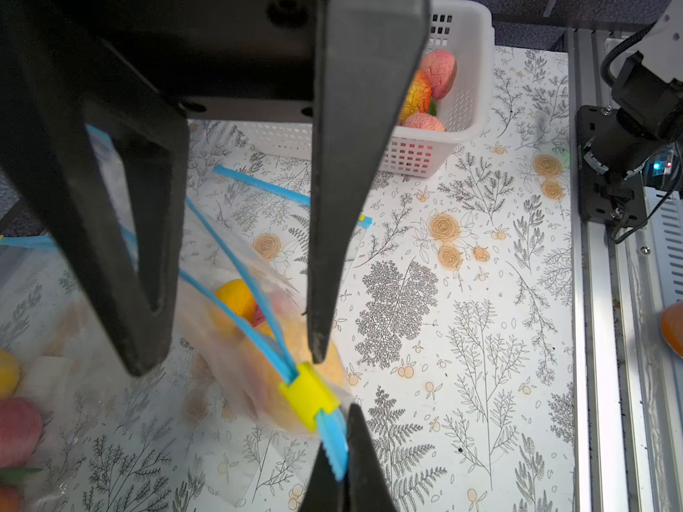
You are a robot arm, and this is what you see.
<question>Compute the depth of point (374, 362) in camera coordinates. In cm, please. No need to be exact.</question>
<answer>31</answer>
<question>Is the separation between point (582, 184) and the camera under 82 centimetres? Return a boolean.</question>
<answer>True</answer>
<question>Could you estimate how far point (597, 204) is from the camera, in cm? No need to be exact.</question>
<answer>36</answer>
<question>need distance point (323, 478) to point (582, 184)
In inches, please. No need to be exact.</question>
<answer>19</answer>
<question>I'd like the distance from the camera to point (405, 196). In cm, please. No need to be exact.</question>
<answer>40</answer>
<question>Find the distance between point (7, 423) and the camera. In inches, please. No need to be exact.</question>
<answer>11</answer>
